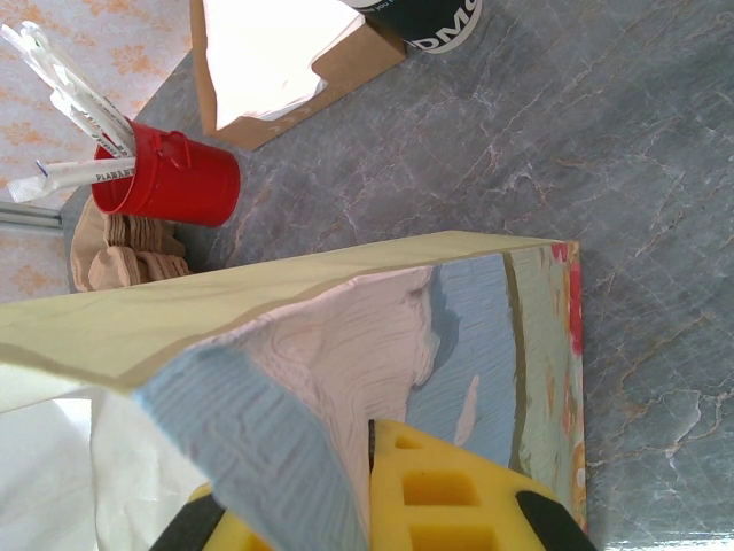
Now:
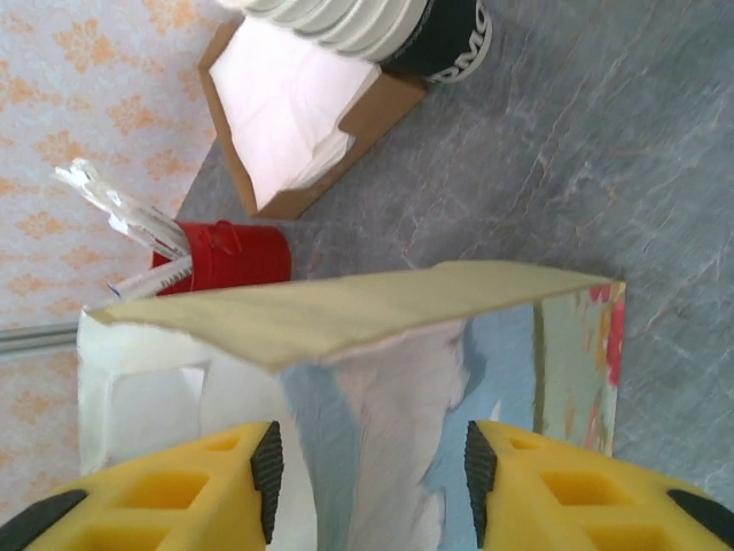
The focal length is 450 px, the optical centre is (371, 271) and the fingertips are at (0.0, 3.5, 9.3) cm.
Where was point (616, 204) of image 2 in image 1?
[544, 208]
